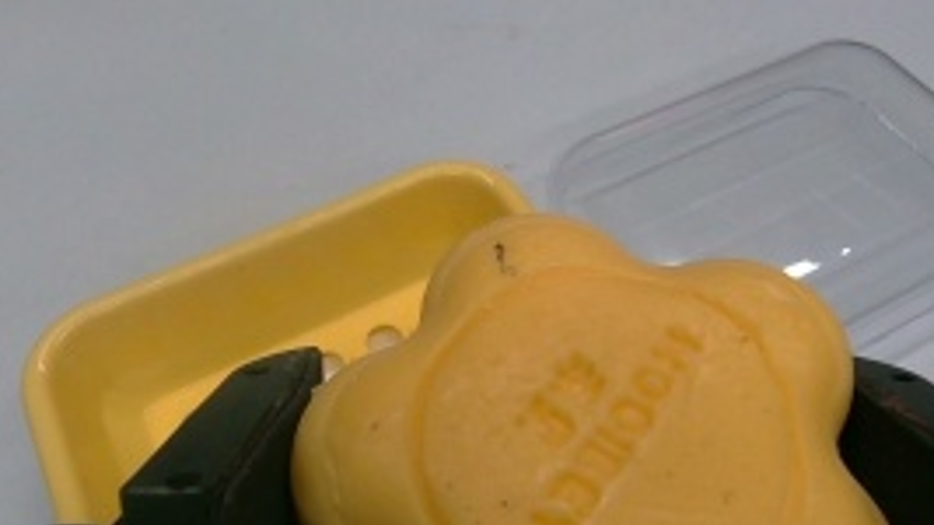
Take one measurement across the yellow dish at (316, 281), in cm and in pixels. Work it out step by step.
Actual span ≈ 12.4 cm
Edges: (38, 451), (480, 167)
Span in the image = √((480 - 38)² + (451 - 167)²) = 525 px
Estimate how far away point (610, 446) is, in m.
0.069
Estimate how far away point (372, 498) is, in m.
0.070
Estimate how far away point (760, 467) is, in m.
0.069
